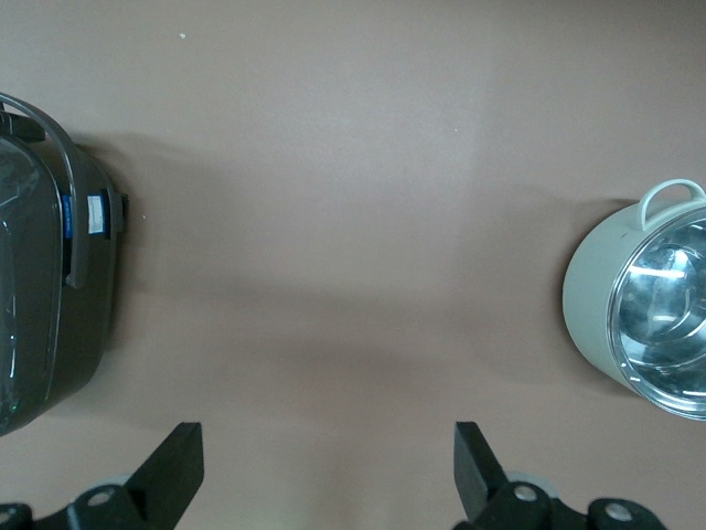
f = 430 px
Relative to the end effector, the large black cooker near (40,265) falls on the left.
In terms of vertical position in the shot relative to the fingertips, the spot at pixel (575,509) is further down.
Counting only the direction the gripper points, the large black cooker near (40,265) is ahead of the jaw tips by 10.7 inches.
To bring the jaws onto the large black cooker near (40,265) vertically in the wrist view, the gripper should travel 1.7 inches up.
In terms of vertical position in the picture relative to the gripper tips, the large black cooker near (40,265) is further up.
